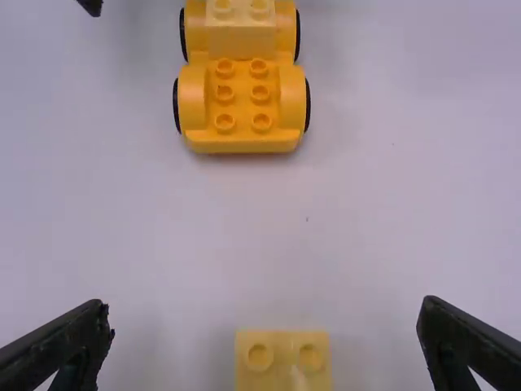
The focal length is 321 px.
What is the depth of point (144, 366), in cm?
11.9
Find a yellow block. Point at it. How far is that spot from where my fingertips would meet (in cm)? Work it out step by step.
Where the fingertips would meet: at (263, 316), depth ≈ 9.5 cm
Yellow block: at (282, 358), depth ≈ 10.3 cm
Forward = object depth - fingertip depth = 10.3 - 9.5 = 0.8 cm
Right of the fingertips ≈ 0.6 cm
Down from the fingertips ≈ 1.7 cm
Total distance = √(forward² + right² + down²) = √(0.8² + 0.6² + 1.7²) = 2.0 cm
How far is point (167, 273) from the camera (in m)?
0.133
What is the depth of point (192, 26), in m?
0.151
